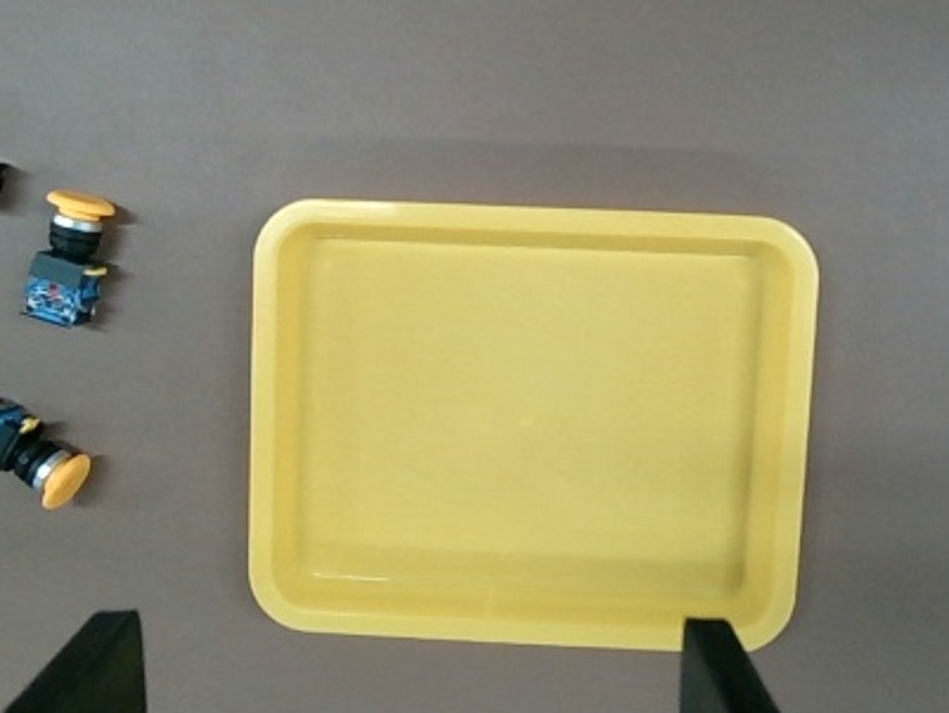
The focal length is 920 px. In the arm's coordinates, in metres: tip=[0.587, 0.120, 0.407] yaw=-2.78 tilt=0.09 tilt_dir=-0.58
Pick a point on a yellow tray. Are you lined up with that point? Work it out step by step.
Yellow tray: at (533, 415)
Where the gripper would land: (494, 371)
Error right in the picture ~ 0.024 m
Error up in the picture ~ -0.029 m
Picture right, in the arm's axes = (cos(yaw), sin(yaw)) = (cos(-2.78), sin(-2.78)) = (-0.935, -0.354)
Picture up, in the arm's axes = (-sin(yaw), cos(yaw)) = (0.354, -0.935)
Move = error right * picture right + error up * picture up = 0.024 * (-0.935, -0.354) + (-0.029) * (0.354, -0.935) = (-0.033, 0.019) m
New position = tip + move = (0.587, 0.120) + (-0.033, 0.019) = (0.554, 0.139) m
Length of the move = sqrt((-0.033)**2 + 0.019**2) = 0.038 m
Lined up (within 0.02 m)? 0.038 >= 0.02, so no
